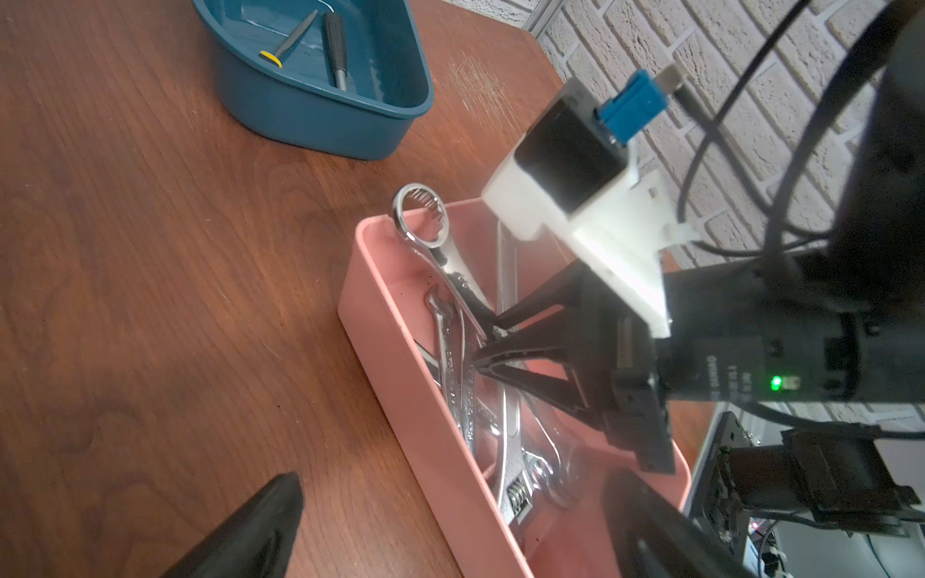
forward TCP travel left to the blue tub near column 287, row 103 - 19 centimeters
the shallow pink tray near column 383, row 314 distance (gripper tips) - 9 centimeters
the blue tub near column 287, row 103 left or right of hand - left
